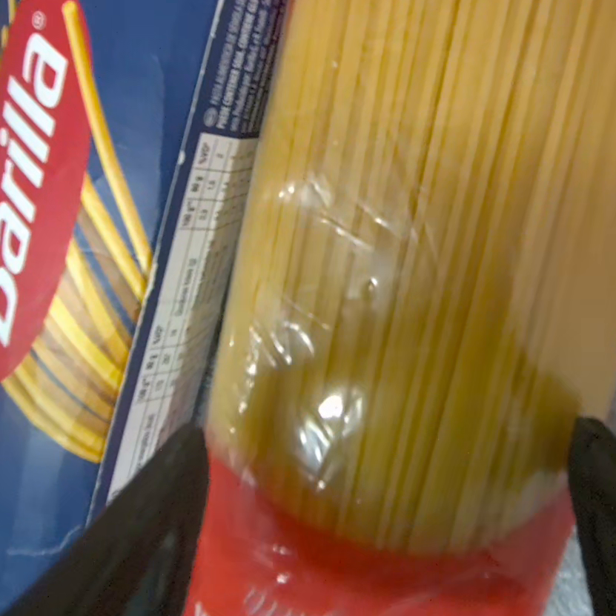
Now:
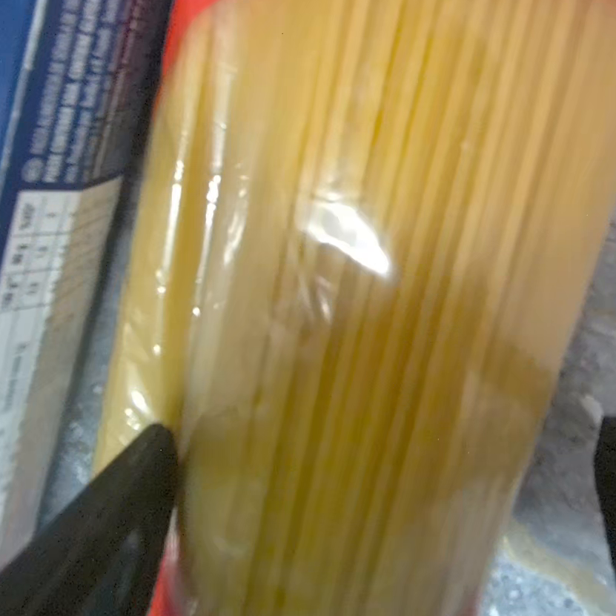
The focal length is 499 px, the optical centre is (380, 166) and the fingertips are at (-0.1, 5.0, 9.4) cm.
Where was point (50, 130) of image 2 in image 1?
[223, 87]
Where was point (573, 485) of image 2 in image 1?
out of view
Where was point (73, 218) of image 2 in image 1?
[233, 160]
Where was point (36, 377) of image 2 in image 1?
[200, 291]
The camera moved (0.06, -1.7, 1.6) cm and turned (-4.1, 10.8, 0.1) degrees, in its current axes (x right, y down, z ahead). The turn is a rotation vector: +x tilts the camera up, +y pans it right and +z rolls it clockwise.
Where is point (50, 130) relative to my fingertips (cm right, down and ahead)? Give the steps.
In image 1: (223, 87)
Lens distortion: small
With the camera's turn undone = (223, 87) rotated by (4.1, -10.8, -0.1) degrees = (108, 42)
Shift in y = 42 - 130 = -88 px
Pixels from centre = 42 - 166 = -124 px
Depth = (focal length * move down - pixels from centre * move ahead) / shift = (499 * (-1.7) - (-124) * 1.6) / (-88) = (-848.3 - (-198.4)) / (-88) = -649.9 / (-88) = 7.4 cm
Right of the camera = (x - centre x) * depth / focal length = (50 - 380) * 7.4 / 499 = -4.9 cm
Down from the camera = (y - centre y) * depth / focal length = (130 - 166) * 7.4 / 499 = -0.5 cm
Offset = (right, down, depth) - fingertips = (-4.9, -0.5, 7.4) - (-0.1, 5.0, 9.4) = (-4.8, -5.5, -2.0) cm
If I closed now, would that point be between the fingertips? no
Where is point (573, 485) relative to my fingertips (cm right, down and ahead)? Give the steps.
In image 1: out of view, so can't triangulate
Estimated depth ≈ 10.3 cm
Right of the camera ≈ 4.0 cm
Down from the camera ≈ 6.2 cm
Offset = (right, down, depth) - fingertips = (4.0, 6.2, 10.3) - (-0.1, 5.0, 9.4) = (4.1, 1.2, 0.9) cm
If I closed now, would that point be between the fingertips? maybe
